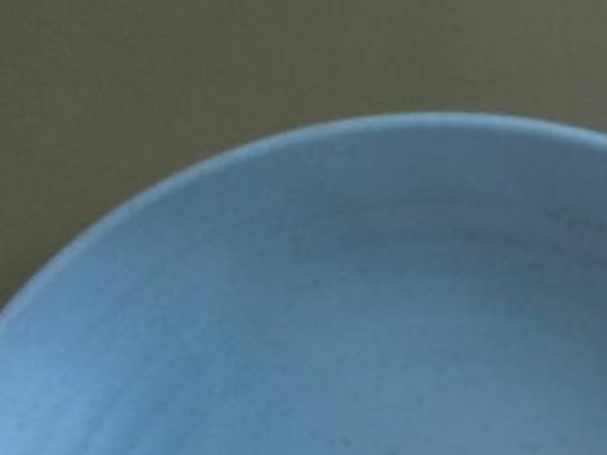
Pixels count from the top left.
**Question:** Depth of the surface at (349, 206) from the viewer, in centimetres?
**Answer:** Roughly 18.1 centimetres.

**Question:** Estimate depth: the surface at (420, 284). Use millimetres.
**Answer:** The depth is 187 millimetres.

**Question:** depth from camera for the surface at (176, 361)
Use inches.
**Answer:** Somewhere near 7.8 inches.

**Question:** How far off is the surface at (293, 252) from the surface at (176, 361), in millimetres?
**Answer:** Somewhere around 35 millimetres.

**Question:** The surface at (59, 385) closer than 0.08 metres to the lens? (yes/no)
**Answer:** No.

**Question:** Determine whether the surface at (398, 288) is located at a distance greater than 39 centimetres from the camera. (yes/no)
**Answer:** No.

